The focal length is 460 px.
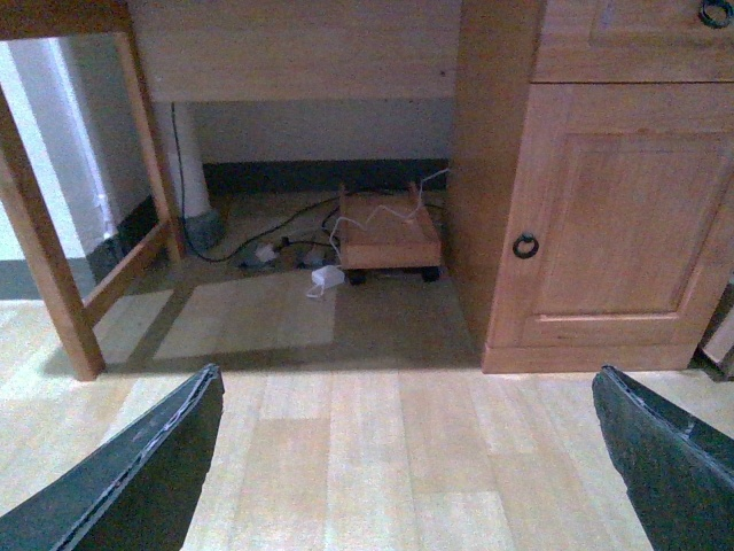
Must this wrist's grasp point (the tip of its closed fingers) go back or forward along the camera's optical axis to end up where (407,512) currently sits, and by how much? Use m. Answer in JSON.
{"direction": "forward", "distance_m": 0.557}

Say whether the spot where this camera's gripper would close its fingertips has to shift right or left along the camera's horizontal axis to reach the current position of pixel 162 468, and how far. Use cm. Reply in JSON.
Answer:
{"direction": "left", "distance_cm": 4.2}

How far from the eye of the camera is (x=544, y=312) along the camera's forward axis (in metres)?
0.83

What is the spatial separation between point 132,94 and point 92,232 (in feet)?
1.12

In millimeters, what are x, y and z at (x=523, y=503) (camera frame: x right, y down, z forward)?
(229, 326, 664)

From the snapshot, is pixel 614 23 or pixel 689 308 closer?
pixel 614 23

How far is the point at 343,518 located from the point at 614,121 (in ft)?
2.29

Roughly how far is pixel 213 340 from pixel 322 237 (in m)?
0.54

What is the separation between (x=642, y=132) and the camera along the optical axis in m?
0.67

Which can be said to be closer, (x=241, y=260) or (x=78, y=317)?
(x=78, y=317)

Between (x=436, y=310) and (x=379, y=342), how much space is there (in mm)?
179

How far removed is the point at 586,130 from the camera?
2.199ft

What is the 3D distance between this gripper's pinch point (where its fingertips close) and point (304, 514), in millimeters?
646

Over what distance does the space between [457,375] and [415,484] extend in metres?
0.26

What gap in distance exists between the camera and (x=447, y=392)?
2.832ft

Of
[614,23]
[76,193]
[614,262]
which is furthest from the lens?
[76,193]

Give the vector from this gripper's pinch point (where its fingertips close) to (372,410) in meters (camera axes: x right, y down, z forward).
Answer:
(0.001, 0.211, 0.726)

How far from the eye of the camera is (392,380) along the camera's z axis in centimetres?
88.9

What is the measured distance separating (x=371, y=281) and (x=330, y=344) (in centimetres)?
27.2

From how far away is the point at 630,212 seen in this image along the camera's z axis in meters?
0.74

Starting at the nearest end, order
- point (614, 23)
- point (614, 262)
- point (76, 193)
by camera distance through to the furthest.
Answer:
point (614, 23) < point (614, 262) < point (76, 193)

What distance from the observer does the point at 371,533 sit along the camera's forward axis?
0.63 meters

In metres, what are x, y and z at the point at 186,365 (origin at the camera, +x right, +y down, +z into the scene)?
(-0.369, 0.173, 0.929)

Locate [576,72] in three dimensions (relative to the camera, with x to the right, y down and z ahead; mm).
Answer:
(290, -289, 629)

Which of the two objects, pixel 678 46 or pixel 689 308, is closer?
pixel 678 46

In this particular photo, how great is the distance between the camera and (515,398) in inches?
33.08

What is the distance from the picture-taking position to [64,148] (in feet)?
3.29
